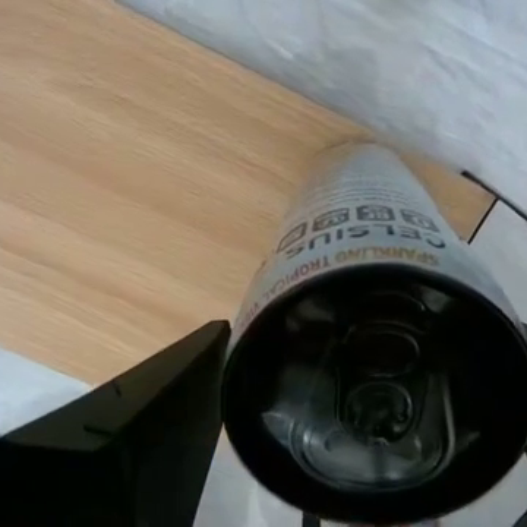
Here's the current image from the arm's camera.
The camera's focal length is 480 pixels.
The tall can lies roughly 2.5 centimetres from the fingertips.
